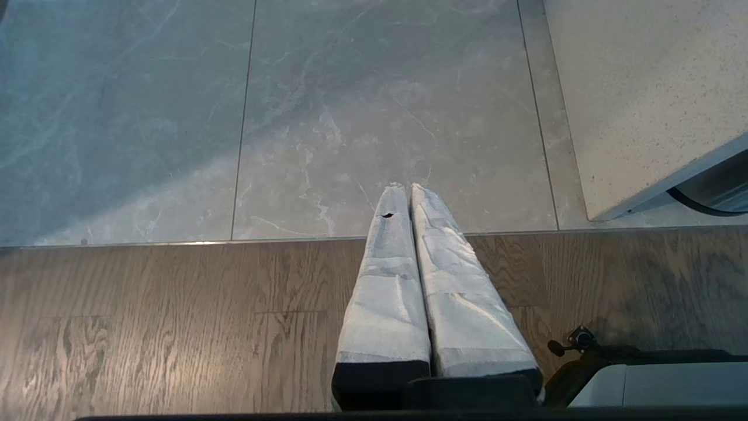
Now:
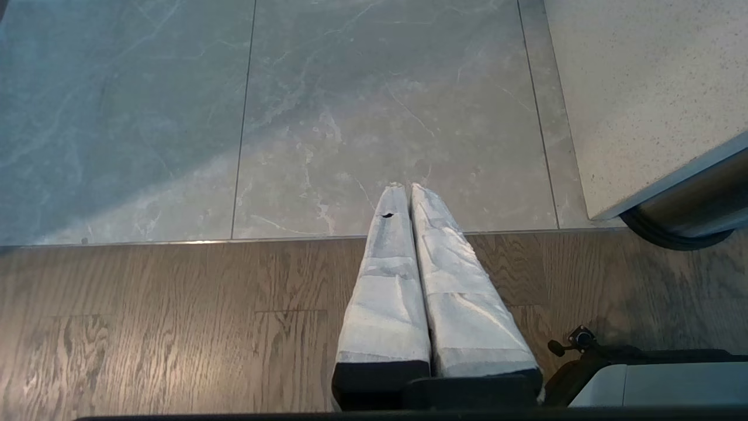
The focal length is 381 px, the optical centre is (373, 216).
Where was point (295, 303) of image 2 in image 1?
[295, 304]
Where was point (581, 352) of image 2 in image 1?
[580, 352]
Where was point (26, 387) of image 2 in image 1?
[25, 388]
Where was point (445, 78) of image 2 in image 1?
[445, 79]
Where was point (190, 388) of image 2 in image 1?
[190, 389]
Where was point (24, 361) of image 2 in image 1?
[24, 362]
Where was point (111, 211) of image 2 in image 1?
[111, 212]
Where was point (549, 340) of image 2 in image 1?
[549, 340]
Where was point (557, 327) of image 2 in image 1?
[557, 327]
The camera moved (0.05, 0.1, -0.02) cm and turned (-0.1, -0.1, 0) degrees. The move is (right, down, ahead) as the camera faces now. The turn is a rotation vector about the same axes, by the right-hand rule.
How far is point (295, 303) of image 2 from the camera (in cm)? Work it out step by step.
Same point in image 1: (295, 304)
Lens distortion: small
Without the rotation = (295, 304) rotated by (0.1, 0.1, 0) degrees = (296, 303)
Parallax in x = 296 - 295 = 1 px, too small to triangulate
Depth by eye ≈ 66.9 cm
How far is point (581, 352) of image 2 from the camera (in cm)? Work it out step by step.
Same point in image 1: (580, 352)
Lens distortion: small
Without the rotation = (580, 352) rotated by (0.1, 0.1, 0) degrees = (581, 351)
Parallax in y = 351 - 352 = -1 px, too small to triangulate
Depth by eye ≈ 63.2 cm
